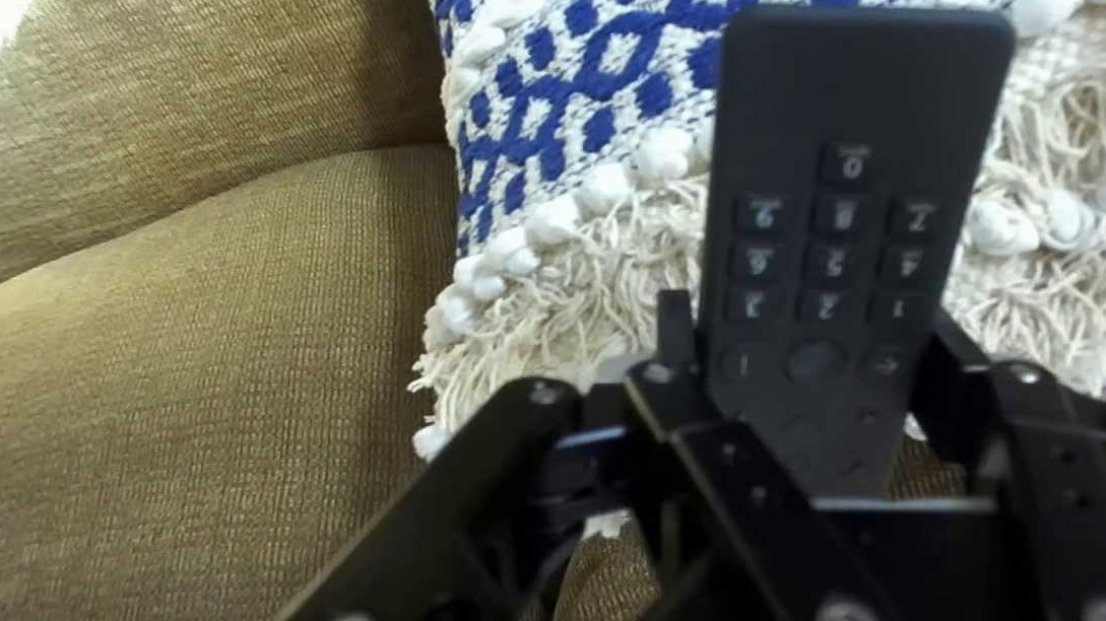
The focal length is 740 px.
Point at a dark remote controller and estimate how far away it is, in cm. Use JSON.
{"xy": [857, 96], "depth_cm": 11.9}
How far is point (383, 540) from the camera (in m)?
0.087
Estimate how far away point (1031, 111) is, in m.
0.199
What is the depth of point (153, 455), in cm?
40.8
